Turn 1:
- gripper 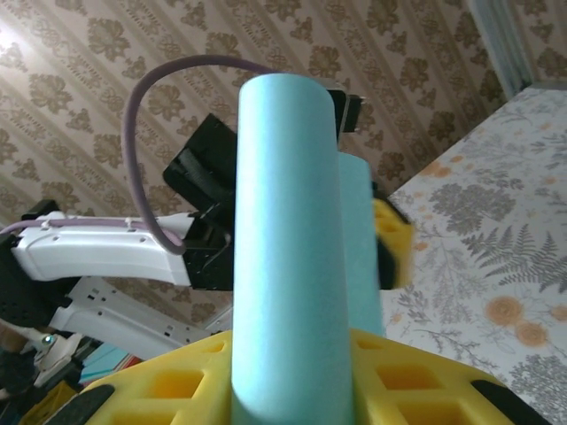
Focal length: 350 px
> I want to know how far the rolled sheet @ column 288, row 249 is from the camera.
Its depth is about 6.5 cm.
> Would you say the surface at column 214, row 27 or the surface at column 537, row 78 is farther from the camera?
The more distant is the surface at column 537, row 78.
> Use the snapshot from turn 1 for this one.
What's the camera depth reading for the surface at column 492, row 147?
64.2 cm from the camera.
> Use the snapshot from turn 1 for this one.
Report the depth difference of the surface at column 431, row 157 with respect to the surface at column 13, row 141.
About 17.5 cm further away.
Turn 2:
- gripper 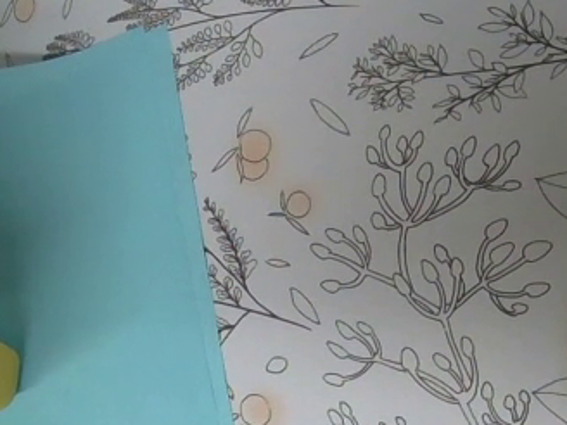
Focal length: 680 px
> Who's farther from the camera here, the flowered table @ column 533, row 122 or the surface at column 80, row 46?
The surface at column 80, row 46, by depth.
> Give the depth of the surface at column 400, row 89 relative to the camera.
Looks like 16.4 cm.
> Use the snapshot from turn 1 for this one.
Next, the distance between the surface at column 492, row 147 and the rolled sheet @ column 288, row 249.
About 70.5 cm, straight-line.
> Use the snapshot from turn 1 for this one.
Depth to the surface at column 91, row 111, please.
The surface at column 91, row 111 sits about 63.2 cm away.
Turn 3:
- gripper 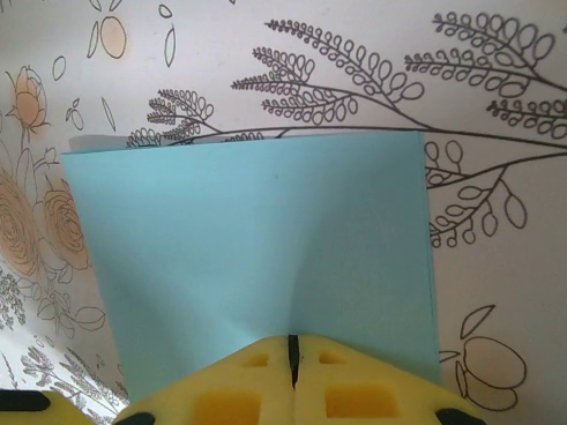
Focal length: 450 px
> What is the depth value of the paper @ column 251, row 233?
The paper @ column 251, row 233 sits about 9.2 cm away.
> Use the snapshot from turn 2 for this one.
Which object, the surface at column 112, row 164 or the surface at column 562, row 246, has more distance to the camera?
The surface at column 112, row 164, I'd say.
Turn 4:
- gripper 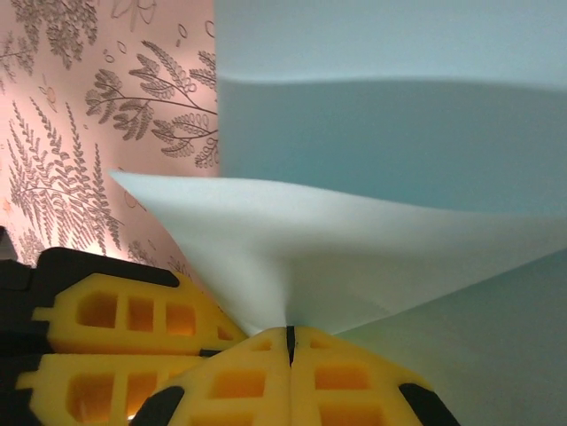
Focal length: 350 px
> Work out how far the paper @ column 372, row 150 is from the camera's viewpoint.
Looks like 7.5 cm.
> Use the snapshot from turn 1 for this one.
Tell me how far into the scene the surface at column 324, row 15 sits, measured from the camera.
64.6 cm from the camera.
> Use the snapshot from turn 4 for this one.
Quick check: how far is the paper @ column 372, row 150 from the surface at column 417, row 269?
About 2.7 cm, straight-line.
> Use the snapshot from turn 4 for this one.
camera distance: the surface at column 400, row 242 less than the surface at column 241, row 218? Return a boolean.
true
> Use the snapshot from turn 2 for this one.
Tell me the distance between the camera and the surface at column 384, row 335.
It's about 16.0 cm away.
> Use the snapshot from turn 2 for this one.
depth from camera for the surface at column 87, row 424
It's 19.7 cm away.
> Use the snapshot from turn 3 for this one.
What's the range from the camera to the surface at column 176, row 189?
I'd say 10.0 cm.
